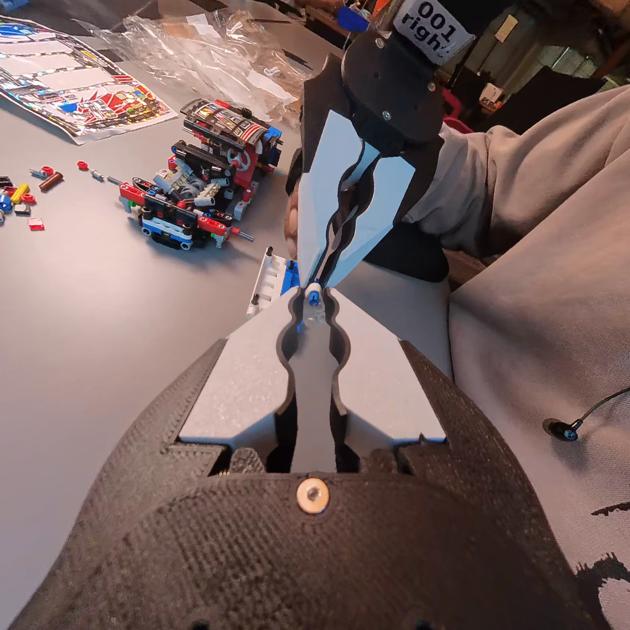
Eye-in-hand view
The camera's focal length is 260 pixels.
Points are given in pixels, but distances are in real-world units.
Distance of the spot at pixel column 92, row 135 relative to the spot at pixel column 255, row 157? 16.8 centimeters.
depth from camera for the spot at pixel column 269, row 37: 52.3 centimeters.
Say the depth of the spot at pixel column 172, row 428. 6.6 centimeters.
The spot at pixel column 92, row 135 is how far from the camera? 27.7 centimeters.
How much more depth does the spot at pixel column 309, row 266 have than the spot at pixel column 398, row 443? 8.7 centimeters.
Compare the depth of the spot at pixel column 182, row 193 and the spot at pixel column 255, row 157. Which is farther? The spot at pixel column 255, row 157.
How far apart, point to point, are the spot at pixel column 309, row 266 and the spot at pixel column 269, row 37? 64.6 centimeters.
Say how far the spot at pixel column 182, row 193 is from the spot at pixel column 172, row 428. 23.6 centimeters.
